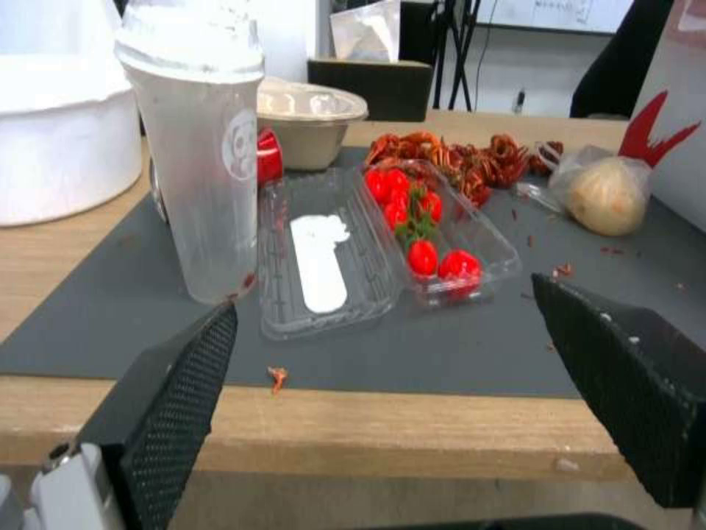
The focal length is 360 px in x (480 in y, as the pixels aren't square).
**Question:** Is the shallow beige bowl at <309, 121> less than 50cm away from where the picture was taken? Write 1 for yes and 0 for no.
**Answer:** 1

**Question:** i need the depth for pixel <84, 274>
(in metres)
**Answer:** The depth is 0.296m.

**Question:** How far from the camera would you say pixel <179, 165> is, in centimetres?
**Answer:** Its depth is about 23.2cm.

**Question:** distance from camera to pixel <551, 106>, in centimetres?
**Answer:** Depth: 283.1cm.

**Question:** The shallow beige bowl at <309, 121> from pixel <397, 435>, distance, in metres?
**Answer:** ~0.302m

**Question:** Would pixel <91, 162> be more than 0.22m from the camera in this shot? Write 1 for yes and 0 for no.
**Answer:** 1

